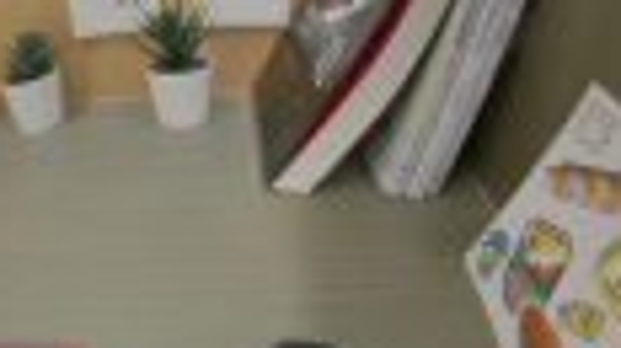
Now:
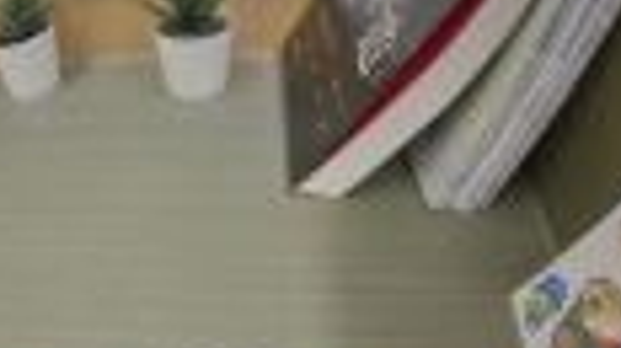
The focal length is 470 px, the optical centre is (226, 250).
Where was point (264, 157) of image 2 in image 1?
[243, 168]
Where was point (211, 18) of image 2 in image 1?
[193, 58]
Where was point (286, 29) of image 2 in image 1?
[257, 68]
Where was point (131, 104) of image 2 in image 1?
[127, 134]
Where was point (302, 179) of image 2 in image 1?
[275, 177]
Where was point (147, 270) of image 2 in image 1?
[148, 253]
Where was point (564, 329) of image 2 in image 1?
[512, 270]
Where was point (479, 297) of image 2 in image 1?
[434, 260]
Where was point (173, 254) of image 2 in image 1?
[170, 240]
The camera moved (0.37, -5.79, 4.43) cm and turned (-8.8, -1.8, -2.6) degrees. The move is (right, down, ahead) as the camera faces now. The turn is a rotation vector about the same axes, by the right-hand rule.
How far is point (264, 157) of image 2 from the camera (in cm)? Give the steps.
In image 1: (243, 168)
Lens distortion: small
Without the rotation = (243, 168) rotated by (8.8, 1.8, 2.6) degrees = (264, 92)
Shift in y = 92 - 157 = -65 px
Pixels from centre = 92 - 250 = -158 px
Depth = (focal length * move down - pixels from centre * move ahead) / shift = (470 * (-5.79) - (-158) * 4.43) / (-65) = (-2721.3 - (-699.94)) / (-65) = -2021.36 / (-65) = 31.1 cm
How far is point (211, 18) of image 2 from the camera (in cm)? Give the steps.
In image 1: (193, 58)
Lens distortion: too large to triangulate
Depth ~ 32.6 cm
